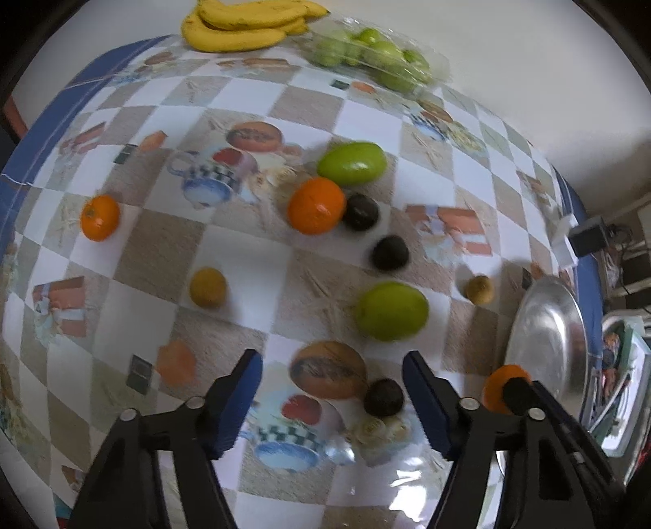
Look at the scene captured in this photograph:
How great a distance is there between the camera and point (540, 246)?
24.5 cm

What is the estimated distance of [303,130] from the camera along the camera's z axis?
195 mm

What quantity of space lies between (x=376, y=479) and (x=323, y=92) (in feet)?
1.199

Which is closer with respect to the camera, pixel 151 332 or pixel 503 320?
pixel 151 332

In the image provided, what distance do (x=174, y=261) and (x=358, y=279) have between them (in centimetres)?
13.3

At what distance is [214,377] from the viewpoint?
5.55 inches

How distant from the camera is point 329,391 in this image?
156 mm

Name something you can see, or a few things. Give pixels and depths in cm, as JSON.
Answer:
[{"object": "dark plum", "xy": [384, 397], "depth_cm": 14.6}]

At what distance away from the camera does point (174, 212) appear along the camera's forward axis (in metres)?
0.157

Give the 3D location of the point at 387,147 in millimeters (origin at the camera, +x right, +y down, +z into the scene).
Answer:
(56, -135, 211)

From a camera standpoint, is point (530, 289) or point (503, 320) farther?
point (503, 320)

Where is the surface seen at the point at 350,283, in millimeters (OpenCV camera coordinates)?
(15, -2, 175)

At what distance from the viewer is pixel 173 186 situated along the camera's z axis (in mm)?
161

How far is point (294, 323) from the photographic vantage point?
0.161 m

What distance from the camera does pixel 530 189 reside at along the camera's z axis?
268 millimetres

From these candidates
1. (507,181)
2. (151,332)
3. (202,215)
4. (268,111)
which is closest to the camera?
(151,332)

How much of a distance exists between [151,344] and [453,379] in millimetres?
229

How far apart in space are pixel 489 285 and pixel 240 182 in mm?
216
